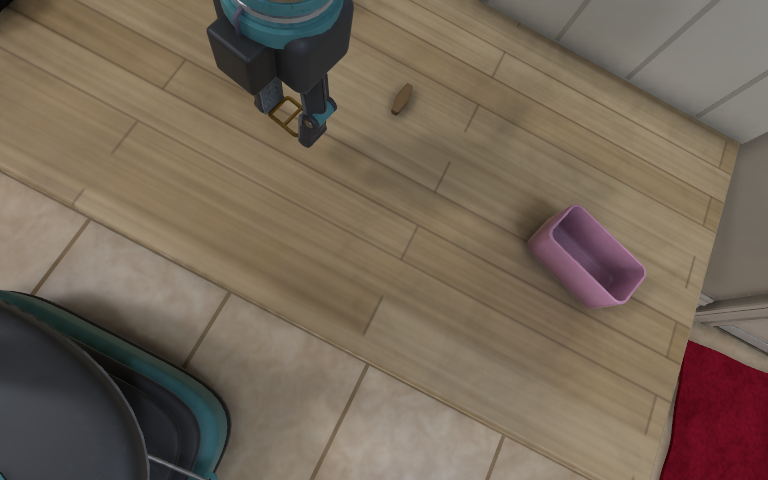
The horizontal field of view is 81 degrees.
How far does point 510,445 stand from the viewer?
912mm

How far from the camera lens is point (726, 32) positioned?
1.501 feet

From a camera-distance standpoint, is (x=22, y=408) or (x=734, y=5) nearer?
(x=734, y=5)

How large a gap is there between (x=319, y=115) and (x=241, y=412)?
0.696 m

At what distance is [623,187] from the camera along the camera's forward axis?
52.3 centimetres

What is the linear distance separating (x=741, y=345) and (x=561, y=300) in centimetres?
88.7

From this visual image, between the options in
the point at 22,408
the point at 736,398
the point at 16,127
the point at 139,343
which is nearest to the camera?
the point at 16,127

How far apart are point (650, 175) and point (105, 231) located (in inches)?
37.11

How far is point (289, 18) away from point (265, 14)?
0.012 meters

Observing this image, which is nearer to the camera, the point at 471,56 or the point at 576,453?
the point at 576,453

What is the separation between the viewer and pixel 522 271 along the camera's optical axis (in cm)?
47.7

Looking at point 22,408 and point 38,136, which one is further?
point 22,408

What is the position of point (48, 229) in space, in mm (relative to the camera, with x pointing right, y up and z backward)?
(-654, 20, -877)

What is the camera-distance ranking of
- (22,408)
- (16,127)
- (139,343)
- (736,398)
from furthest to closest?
1. (736,398)
2. (139,343)
3. (22,408)
4. (16,127)

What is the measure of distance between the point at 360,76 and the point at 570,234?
0.954 ft

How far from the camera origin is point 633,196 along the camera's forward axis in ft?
1.714

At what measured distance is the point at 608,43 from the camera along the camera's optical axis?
52.8cm

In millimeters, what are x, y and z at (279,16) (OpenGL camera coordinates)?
(-54, 116, -234)

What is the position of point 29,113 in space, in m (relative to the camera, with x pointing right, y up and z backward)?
(-0.345, 0.123, -0.437)

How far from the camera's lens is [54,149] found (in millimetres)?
432

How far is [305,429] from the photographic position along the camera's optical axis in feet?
2.819

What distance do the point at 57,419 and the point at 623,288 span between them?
62.1cm

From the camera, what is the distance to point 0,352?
1.649ft
